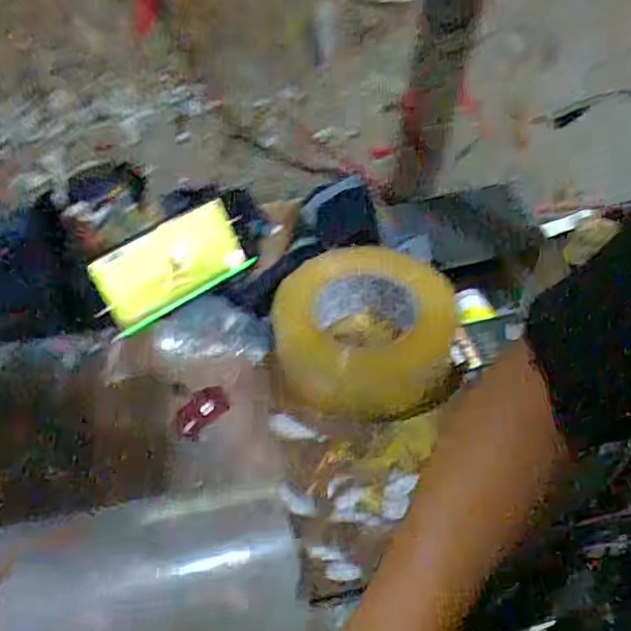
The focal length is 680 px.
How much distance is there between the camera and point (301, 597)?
0.424 m

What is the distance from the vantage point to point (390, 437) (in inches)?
19.70

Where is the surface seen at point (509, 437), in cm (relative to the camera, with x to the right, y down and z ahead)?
(10.9, 6.8, 38.0)

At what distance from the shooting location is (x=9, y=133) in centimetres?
57.9

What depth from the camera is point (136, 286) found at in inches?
22.04

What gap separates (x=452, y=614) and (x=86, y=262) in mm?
377

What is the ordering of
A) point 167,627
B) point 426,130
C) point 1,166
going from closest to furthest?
point 167,627 → point 1,166 → point 426,130

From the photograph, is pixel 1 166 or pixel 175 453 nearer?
pixel 175 453

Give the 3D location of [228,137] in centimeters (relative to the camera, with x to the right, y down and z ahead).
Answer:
(-8.1, -16.5, 62.3)

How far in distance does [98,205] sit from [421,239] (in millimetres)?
342

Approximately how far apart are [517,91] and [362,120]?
15.9cm

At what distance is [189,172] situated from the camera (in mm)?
642

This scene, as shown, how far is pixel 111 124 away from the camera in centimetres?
59.1

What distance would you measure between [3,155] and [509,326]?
1.587ft

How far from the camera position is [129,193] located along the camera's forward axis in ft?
1.860

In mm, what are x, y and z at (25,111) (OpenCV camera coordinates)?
(-244, -172, 568)

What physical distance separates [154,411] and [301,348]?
0.126 meters

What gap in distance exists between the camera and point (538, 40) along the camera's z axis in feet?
2.017

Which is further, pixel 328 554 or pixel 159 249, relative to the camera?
pixel 159 249

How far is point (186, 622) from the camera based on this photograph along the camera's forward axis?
410 millimetres

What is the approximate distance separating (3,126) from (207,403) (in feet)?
0.971

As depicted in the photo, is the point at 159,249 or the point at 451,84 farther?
the point at 451,84

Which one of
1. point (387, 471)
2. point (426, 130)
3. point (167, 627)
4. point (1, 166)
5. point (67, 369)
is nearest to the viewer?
point (167, 627)
